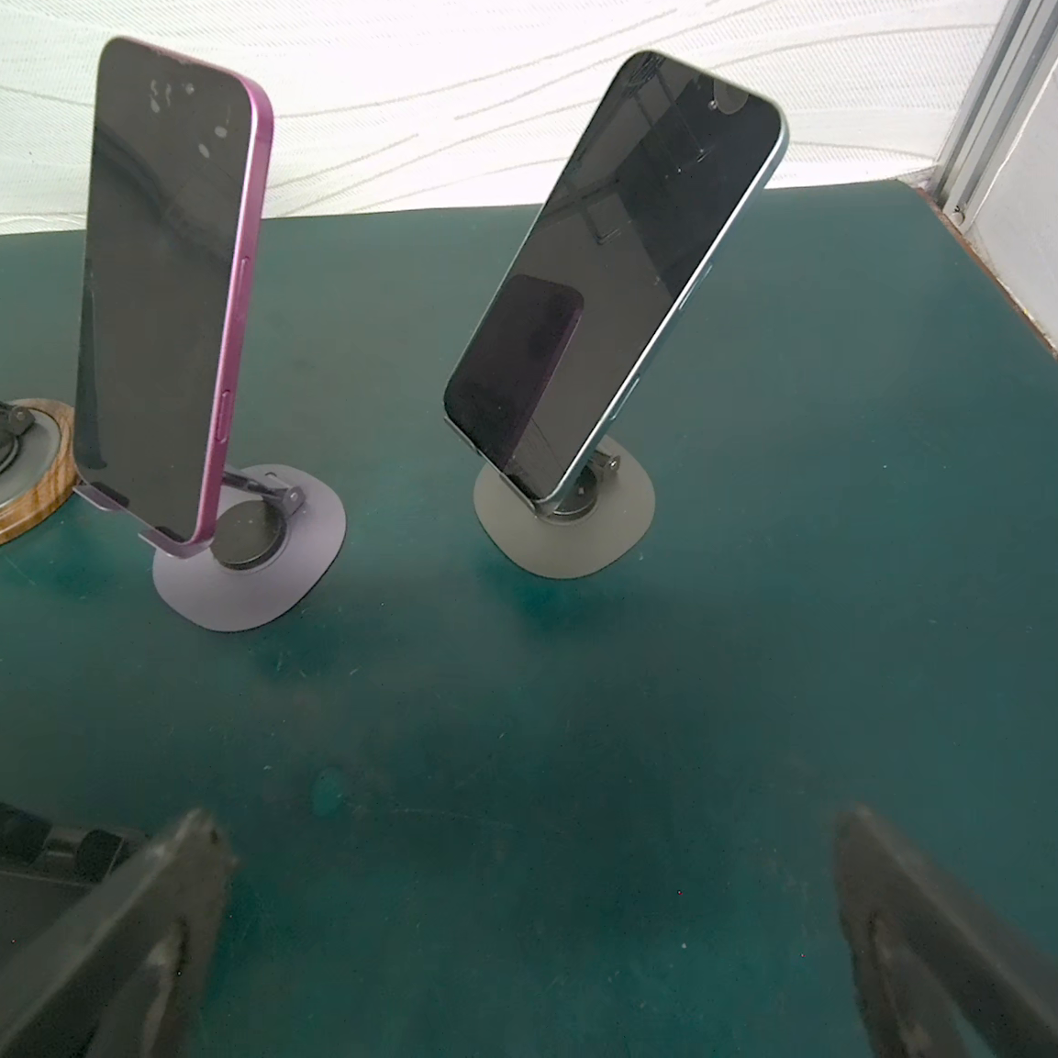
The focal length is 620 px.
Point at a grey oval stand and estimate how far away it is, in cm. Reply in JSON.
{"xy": [562, 547], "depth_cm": 28.2}
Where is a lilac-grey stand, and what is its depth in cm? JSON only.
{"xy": [273, 547], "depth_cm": 28.4}
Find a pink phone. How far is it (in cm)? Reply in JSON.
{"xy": [182, 119], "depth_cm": 18.5}
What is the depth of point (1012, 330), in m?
0.36
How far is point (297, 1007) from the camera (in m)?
0.19
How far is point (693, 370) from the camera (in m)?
0.35
